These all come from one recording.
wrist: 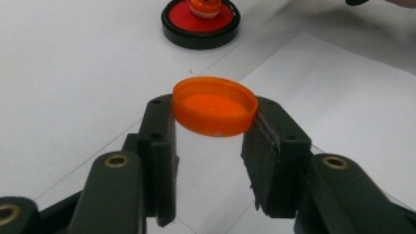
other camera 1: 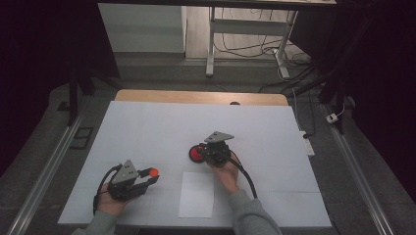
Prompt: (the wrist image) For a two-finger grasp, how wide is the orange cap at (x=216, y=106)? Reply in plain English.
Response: Probably around 3.2 centimeters.

